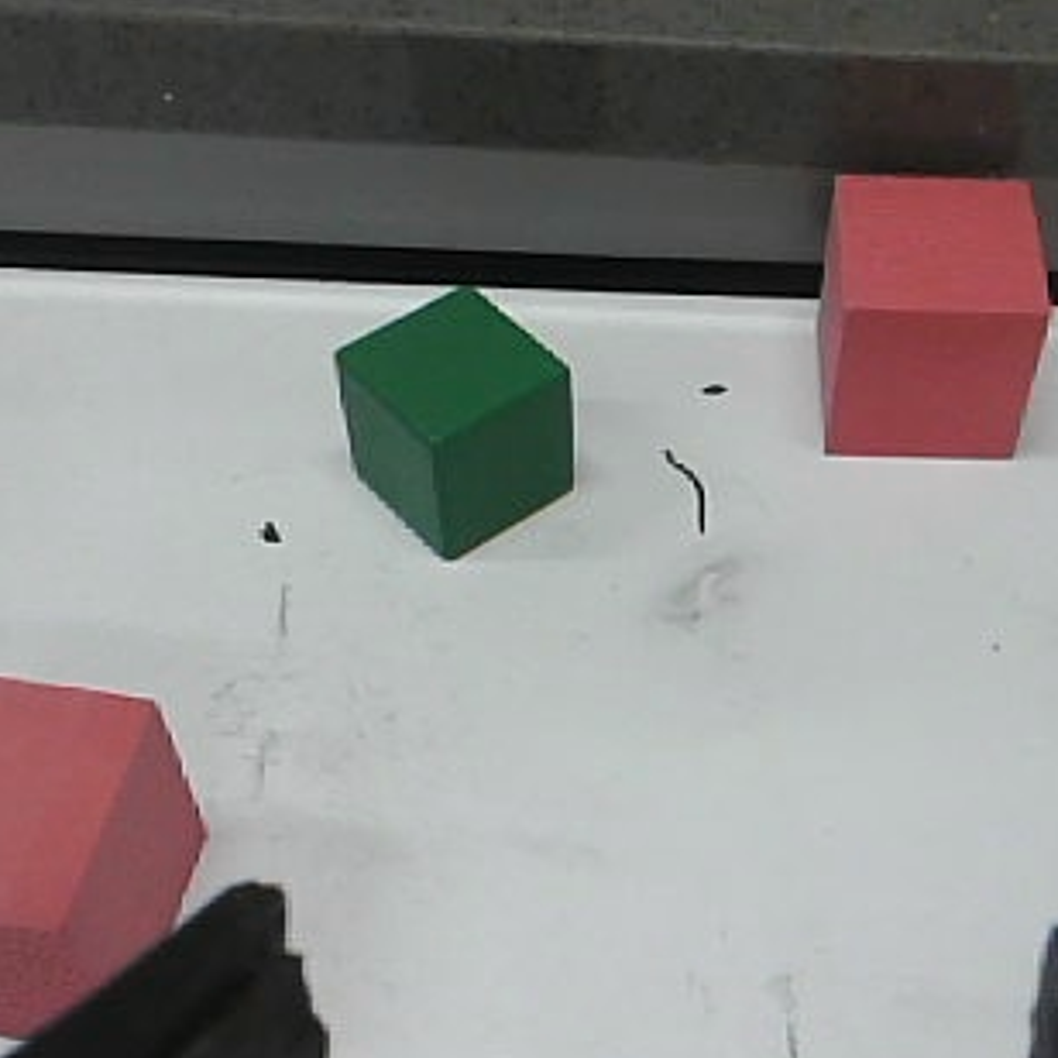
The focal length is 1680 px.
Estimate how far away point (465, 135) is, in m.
0.513
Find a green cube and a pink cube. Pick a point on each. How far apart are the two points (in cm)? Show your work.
Green cube: pixel (455, 400), depth: about 45.7 cm
Pink cube: pixel (5, 846), depth: about 35.5 cm
Gap across the image: about 13.4 cm
Depth gap = 45.7 - 35.5 = 10.2 cm
Distance = sqrt(gap across the image^2 + depth gap^2) = sqrt(13.4^2 + 10.2^2) = 16.8 cm
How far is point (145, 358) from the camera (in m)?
0.529
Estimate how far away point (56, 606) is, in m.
0.468
